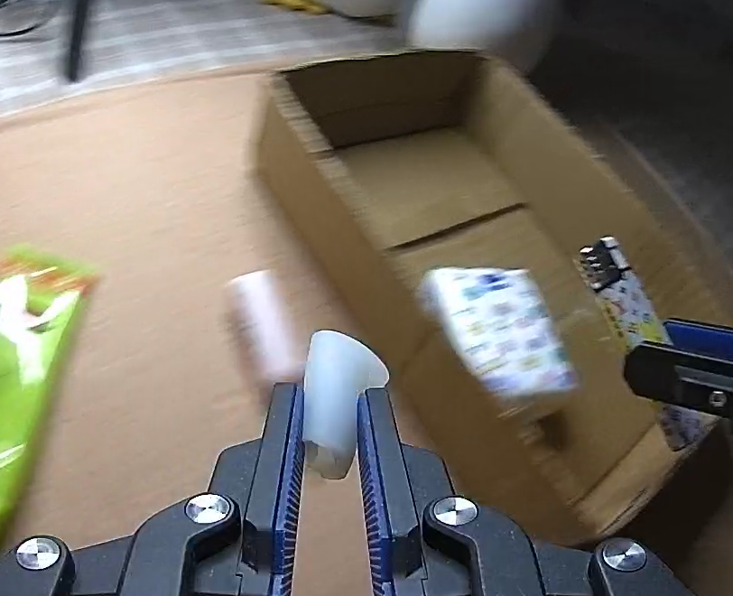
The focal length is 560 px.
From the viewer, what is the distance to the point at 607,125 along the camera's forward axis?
0.48 m

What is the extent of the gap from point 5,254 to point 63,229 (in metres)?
0.03

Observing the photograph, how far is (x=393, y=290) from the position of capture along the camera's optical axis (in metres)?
0.22

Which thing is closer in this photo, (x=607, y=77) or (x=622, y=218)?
(x=622, y=218)

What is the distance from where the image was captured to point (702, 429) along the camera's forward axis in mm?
172

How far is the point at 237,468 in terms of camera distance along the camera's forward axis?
0.09 m

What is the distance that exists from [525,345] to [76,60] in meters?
0.32

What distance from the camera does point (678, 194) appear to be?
1.511 ft

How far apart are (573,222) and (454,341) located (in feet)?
0.57

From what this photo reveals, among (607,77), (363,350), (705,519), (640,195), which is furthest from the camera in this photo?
(607,77)

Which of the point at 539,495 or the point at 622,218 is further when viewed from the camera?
the point at 622,218

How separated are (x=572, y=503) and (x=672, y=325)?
2.94 inches

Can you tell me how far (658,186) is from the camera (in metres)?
0.45

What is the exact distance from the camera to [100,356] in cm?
21.9

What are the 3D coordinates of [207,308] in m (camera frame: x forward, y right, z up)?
(0.250, -0.073, -0.005)

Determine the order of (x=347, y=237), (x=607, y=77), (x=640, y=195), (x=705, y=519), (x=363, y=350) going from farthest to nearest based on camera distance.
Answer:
(x=607, y=77) → (x=640, y=195) → (x=705, y=519) → (x=347, y=237) → (x=363, y=350)

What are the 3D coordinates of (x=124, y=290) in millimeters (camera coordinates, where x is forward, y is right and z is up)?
(240, -111, 2)

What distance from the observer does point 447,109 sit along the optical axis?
1.200 feet

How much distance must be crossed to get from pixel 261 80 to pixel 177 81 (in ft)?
0.19

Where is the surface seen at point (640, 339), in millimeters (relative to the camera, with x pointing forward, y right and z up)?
(177, 95, -15)

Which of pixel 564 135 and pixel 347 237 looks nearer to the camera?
pixel 347 237

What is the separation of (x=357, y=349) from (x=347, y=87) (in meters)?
0.21

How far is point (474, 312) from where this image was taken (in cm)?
25.2
